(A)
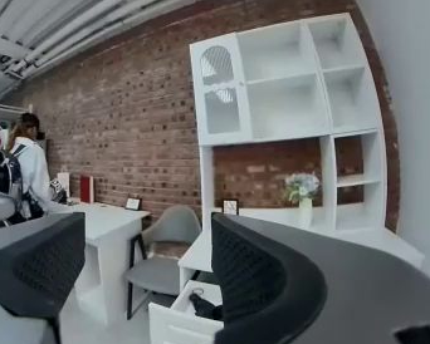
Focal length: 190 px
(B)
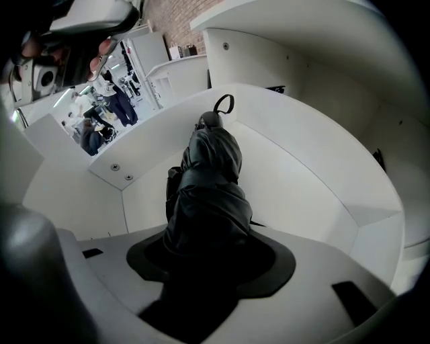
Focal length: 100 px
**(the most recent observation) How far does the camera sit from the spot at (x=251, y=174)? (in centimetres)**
The spot at (x=251, y=174) has a depth from the camera of 14.2 cm.

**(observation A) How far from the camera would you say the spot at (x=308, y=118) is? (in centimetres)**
The camera sees the spot at (x=308, y=118) at a depth of 118.5 cm.

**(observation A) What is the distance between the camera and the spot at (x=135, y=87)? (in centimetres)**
In camera coordinates, the spot at (x=135, y=87) has a depth of 146.3 cm.

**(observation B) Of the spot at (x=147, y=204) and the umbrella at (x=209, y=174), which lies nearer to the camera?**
Of the spot at (x=147, y=204) and the umbrella at (x=209, y=174), the shallower in depth is the umbrella at (x=209, y=174).

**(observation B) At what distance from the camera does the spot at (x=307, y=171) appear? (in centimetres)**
The spot at (x=307, y=171) sits 12.5 cm from the camera.

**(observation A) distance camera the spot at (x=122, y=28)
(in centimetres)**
The camera depth at the spot at (x=122, y=28) is 138.0 cm.

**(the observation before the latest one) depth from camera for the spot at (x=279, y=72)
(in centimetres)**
The camera is separated from the spot at (x=279, y=72) by 117.8 cm.

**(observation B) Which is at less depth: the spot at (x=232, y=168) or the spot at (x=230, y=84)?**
Of the spot at (x=232, y=168) and the spot at (x=230, y=84), the camera is closer to the spot at (x=232, y=168).

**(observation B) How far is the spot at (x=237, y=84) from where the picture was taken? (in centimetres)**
In camera coordinates, the spot at (x=237, y=84) has a depth of 15.0 cm.

